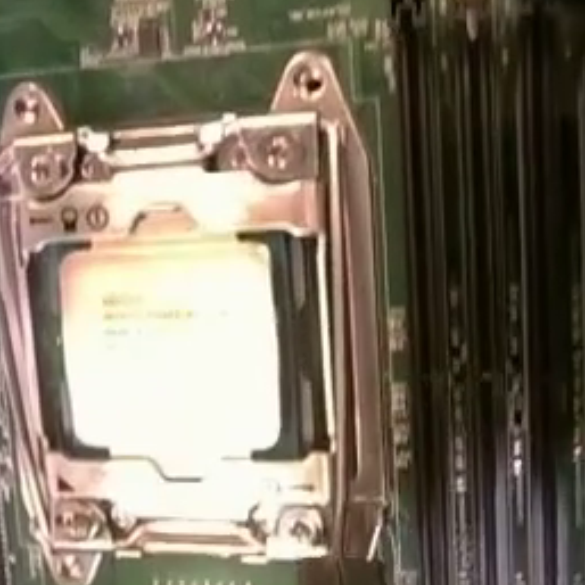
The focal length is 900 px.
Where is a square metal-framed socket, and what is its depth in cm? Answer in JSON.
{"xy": [183, 267], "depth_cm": 16.4}
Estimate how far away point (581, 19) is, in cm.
14.5
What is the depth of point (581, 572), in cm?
16.0
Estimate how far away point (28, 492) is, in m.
0.184
